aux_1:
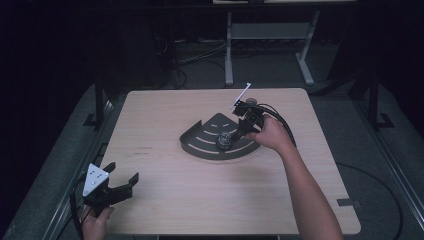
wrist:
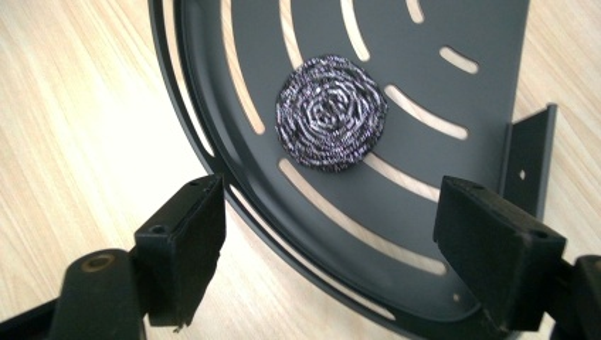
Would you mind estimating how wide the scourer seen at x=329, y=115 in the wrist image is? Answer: About 5.7 cm, judging by the image.
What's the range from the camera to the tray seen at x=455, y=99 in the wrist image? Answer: 18.7 cm.
